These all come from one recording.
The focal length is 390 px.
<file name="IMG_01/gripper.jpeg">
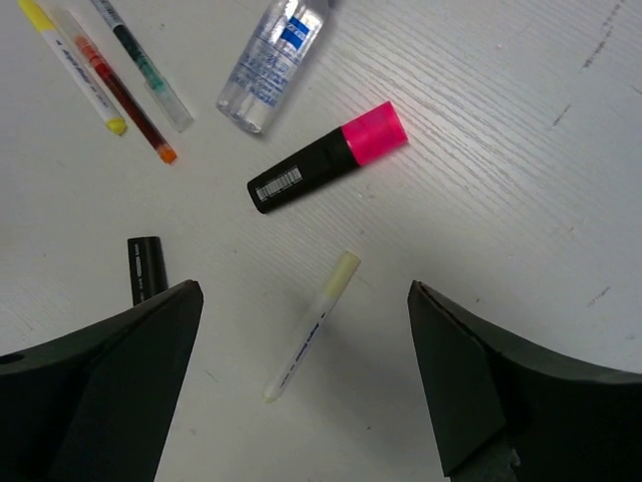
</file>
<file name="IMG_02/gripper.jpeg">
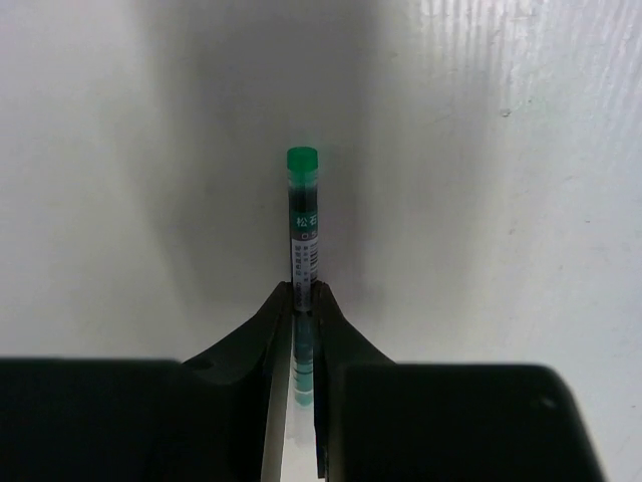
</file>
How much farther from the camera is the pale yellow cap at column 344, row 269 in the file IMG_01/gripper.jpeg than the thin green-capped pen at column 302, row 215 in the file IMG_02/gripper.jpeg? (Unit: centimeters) 13.1 cm
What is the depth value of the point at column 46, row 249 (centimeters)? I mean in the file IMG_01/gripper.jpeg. approx. 32.3 cm
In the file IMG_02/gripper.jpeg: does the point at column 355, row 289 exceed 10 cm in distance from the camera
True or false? true
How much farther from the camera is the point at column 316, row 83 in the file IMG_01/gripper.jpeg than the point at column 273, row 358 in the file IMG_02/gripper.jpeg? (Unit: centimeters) 17.0 cm
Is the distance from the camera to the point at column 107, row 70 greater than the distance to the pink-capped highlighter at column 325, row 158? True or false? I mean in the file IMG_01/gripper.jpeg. true
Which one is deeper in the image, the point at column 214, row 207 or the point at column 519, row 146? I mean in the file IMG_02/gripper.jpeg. the point at column 214, row 207
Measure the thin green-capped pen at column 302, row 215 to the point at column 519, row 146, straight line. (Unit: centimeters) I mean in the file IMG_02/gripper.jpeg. approx. 7.0 cm
